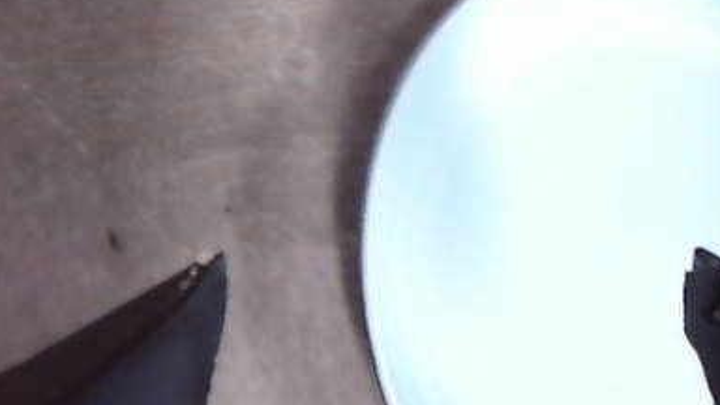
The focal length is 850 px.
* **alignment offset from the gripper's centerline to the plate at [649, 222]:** right by 0.061 meters; down by 0.057 meters
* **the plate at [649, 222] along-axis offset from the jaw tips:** 0.125 meters
